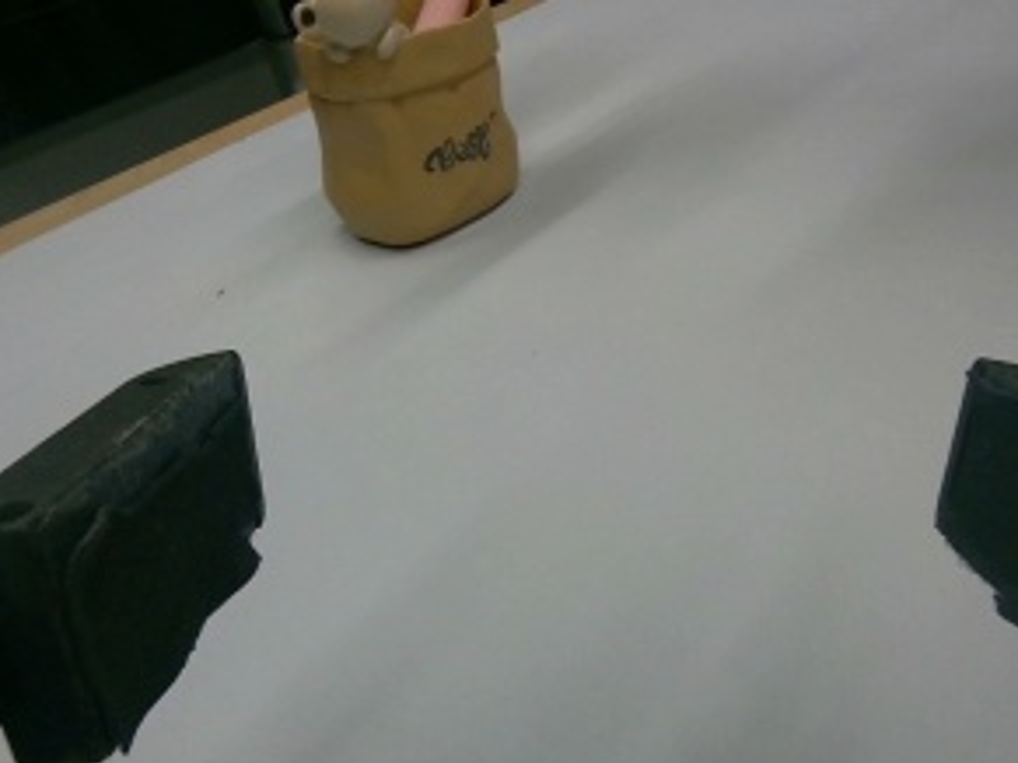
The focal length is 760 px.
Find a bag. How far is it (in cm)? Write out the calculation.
Pixel: (418, 148)
Opposite edges: (397, 49), (435, 234)
Apparent span = √((435 - 397)² + (234 - 49)²) = 189 px
Physical span ≈ 6.9 cm
Distance from the camera = focal length · physical span / apparent span = 760 · 6.9 / 189 = 27.7 cm
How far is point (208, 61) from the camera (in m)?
1.662
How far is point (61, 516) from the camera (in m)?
0.065
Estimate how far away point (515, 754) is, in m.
0.152
